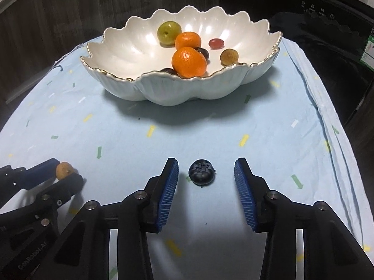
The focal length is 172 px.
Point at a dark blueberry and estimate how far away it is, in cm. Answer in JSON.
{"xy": [201, 171], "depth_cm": 13.1}
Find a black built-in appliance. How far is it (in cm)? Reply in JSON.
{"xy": [315, 16], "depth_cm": 29.4}
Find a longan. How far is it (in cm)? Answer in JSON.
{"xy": [63, 170], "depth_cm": 11.5}
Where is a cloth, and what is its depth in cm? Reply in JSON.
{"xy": [260, 119], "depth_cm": 18.3}
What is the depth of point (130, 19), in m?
0.279
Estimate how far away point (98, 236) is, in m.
0.045
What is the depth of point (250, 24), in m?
0.266
